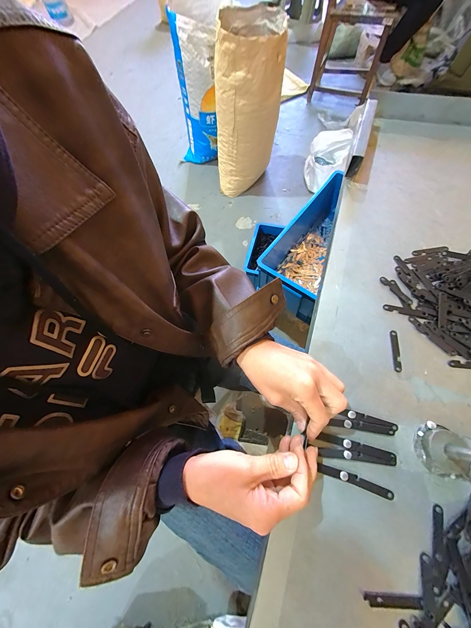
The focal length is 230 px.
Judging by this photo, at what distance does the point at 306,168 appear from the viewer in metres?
1.597

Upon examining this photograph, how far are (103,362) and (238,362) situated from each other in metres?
0.137

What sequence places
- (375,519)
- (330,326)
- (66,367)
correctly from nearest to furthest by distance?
(66,367)
(375,519)
(330,326)

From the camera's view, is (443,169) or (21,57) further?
(443,169)

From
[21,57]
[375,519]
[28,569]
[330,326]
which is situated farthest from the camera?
[28,569]

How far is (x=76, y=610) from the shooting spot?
81.4cm

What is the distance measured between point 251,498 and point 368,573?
140 millimetres

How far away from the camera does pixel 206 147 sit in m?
1.595

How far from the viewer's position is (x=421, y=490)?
0.234m

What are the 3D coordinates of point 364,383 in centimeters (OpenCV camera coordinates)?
(15.4, 8.3, 27.6)

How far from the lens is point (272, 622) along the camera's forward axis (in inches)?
8.04

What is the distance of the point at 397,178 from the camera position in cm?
41.6

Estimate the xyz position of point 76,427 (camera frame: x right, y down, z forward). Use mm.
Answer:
(-128, 91, 187)

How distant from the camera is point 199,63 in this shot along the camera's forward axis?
1.188 meters

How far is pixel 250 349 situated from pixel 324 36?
102.17 inches

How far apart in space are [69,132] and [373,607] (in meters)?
0.449

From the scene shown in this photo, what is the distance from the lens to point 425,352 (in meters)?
0.289

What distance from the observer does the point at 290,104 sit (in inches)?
81.14

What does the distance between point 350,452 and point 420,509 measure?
77 mm

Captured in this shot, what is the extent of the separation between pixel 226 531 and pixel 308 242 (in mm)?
1071

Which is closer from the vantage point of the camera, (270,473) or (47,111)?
(47,111)

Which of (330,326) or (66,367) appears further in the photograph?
(330,326)

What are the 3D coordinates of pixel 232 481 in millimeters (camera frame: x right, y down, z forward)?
(-3, 142, 197)
